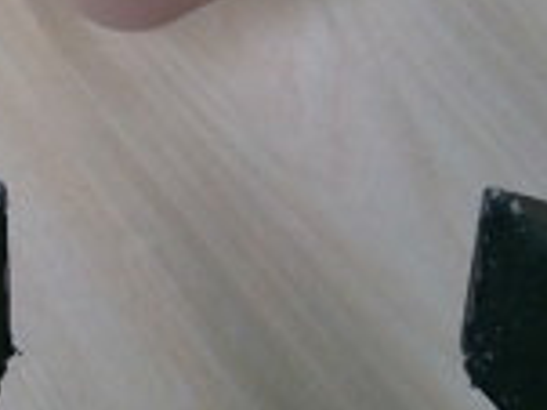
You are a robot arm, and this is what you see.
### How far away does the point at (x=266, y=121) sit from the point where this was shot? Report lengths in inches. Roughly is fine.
About 7 in

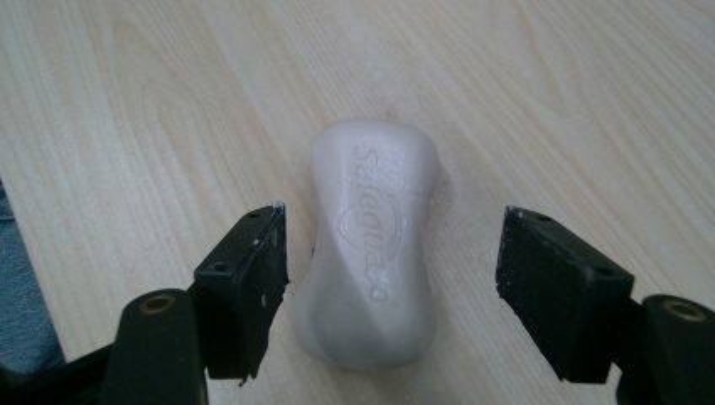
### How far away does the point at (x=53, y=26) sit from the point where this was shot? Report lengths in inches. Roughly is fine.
About 7 in

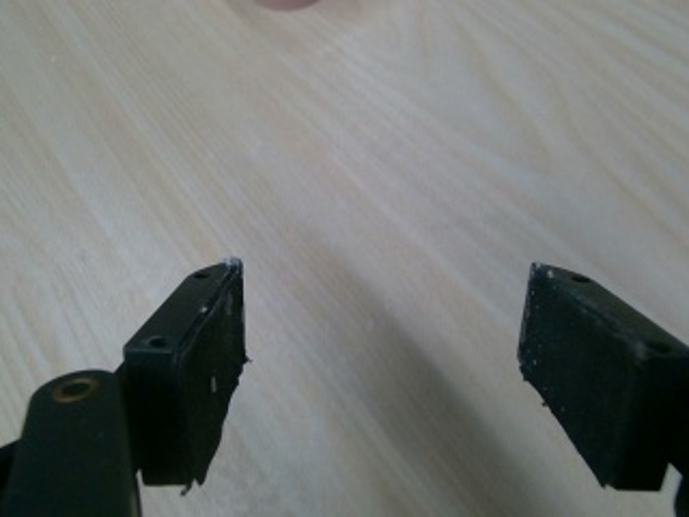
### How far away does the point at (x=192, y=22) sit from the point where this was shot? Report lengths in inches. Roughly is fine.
About 8 in

